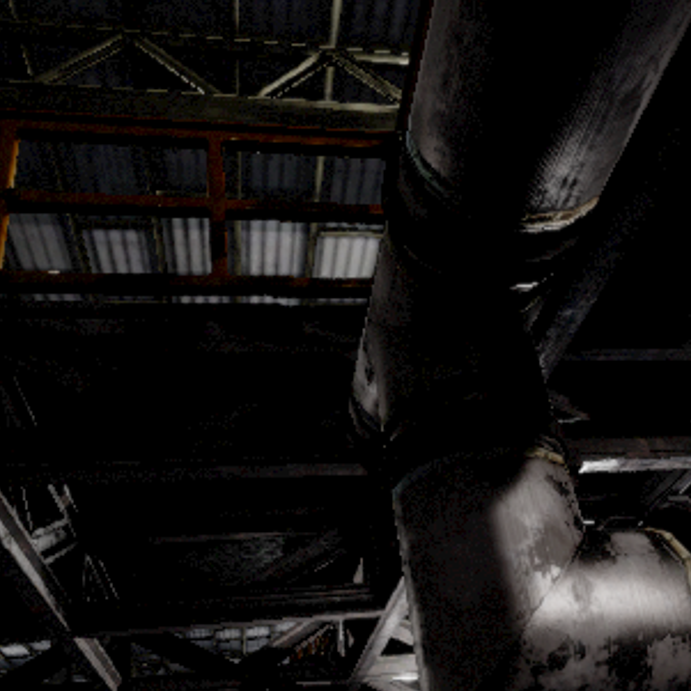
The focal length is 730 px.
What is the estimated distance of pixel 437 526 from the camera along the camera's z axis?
174 centimetres

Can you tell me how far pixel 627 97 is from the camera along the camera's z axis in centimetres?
150

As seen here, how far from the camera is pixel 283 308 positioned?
3.31 meters

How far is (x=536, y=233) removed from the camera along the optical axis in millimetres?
1779

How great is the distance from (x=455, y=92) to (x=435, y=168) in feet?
0.60

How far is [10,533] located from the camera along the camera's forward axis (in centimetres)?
337

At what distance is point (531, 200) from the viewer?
1.66 m

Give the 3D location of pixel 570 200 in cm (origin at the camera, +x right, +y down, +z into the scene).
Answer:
(50, -30, 169)

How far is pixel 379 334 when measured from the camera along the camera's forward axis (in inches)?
87.0

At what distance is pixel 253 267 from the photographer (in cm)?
1029

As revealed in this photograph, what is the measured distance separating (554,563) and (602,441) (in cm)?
169

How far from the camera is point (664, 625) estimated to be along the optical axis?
1565 mm

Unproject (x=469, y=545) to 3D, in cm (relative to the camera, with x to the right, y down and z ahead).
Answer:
(30, 48, 167)

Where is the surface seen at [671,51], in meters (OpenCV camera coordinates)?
(0.62, -0.53, 1.49)
